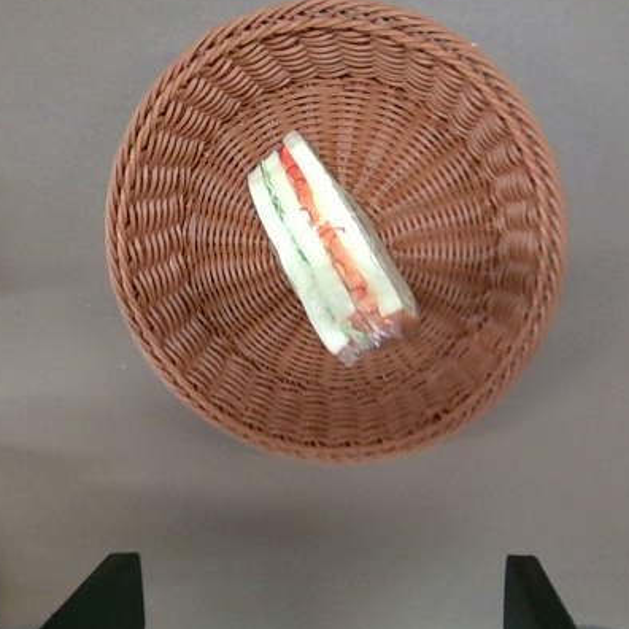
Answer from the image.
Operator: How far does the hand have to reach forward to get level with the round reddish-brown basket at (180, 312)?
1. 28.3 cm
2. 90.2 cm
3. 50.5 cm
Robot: 1
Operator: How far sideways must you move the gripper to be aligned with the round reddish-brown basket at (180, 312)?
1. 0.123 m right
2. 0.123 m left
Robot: 2
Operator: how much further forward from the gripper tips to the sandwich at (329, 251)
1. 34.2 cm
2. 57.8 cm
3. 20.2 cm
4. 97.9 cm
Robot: 3
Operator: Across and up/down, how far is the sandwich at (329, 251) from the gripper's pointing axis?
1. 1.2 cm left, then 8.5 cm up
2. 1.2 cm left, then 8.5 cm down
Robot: 1
